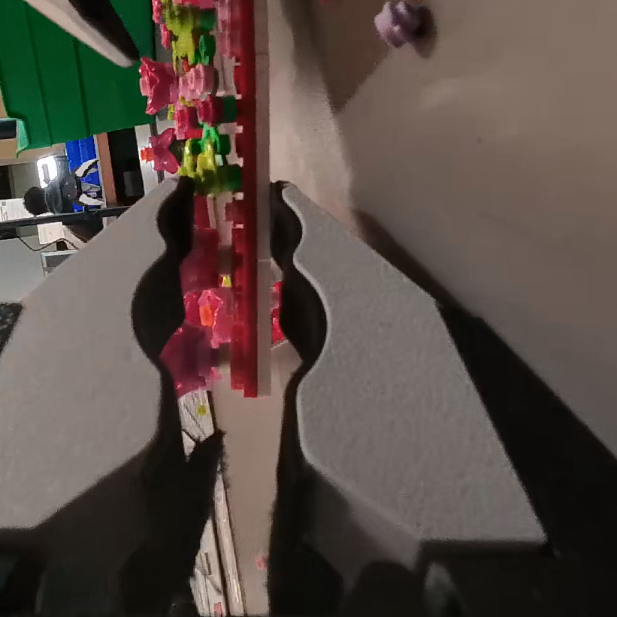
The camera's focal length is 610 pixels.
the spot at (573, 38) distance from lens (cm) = 7.2
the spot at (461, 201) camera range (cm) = 9.8
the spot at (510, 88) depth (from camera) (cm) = 8.3
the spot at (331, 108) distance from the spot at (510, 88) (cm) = 6.0
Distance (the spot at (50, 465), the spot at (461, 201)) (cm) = 7.1
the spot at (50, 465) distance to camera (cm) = 6.9
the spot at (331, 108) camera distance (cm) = 13.7
